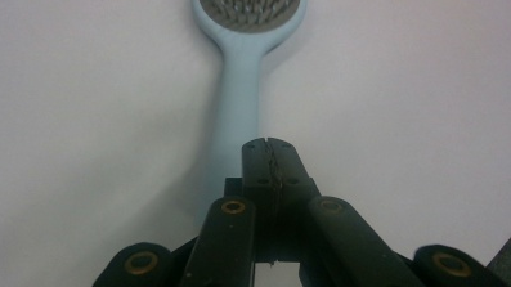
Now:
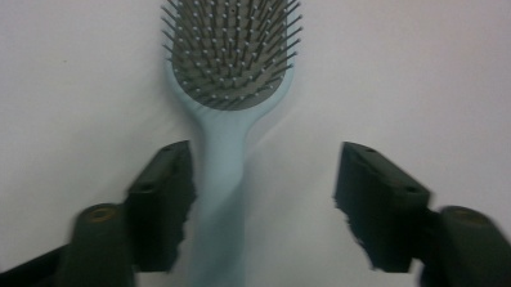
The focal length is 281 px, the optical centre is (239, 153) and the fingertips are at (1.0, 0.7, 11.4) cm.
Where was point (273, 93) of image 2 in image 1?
[287, 20]
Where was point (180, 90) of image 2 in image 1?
[205, 15]
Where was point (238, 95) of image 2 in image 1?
[257, 19]
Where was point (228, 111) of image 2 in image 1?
[247, 34]
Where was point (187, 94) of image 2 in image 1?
[210, 18]
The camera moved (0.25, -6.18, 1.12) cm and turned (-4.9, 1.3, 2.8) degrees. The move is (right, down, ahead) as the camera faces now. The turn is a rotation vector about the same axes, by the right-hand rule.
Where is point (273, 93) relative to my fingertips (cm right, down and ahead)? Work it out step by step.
In image 1: (287, 20)
Lens distortion: small
Without the rotation = (287, 20) rotated by (4.9, -1.3, -2.8) degrees = (275, -12)
Disparity in y = -12 - 93 = -105 px
Pixels from centre = -12 - 153 = -165 px
Depth = (focal length * move down - pixels from centre * move ahead) / disparity = (281 * (-6.18) - (-165) * 1.12) / (-105) = (-1736.58 - (-184.8)) / (-105) = -1551.78 / (-105) = 14.8 cm
Right of the camera = (x - centre x) * depth / focal length = (273 - 239) * 14.8 / 281 = 1.8 cm
Down from the camera = (y - centre y) * depth / focal length = (93 - 153) * 14.8 / 281 = -3.2 cm
From the fingertips = (right, down, depth) - fingertips = (1.8, -3.2, 14.8) - (1.0, 0.7, 11.4) = (0.8, -3.9, 3.4) cm
Between the fingers? no
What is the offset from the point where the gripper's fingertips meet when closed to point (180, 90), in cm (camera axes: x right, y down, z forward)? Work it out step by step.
In image 1: (205, 15)
Lens distortion: small
Without the rotation = (205, 15) rotated by (4.9, -1.3, -2.8) degrees = (189, -15)
Disparity in y = -15 - 90 = -105 px
Pixels from centre = -15 - 153 = -168 px
Depth = (focal length * move down - pixels from centre * move ahead) / disparity = (281 * (-6.18) - (-168) * 1.12) / (-105) = (-1736.58 - (-188.16)) / (-105) = -1548.42 / (-105) = 14.7 cm
Right of the camera = (x - centre x) * depth / focal length = (180 - 239) * 14.7 / 281 = -3.1 cm
Down from the camera = (y - centre y) * depth / focal length = (90 - 153) * 14.7 / 281 = -3.3 cm
From the fingertips = (right, down, depth) - fingertips = (-3.1, -3.3, 14.7) - (1.0, 0.7, 11.4) = (-4.1, -4.0, 3.3) cm
Between the fingers? no
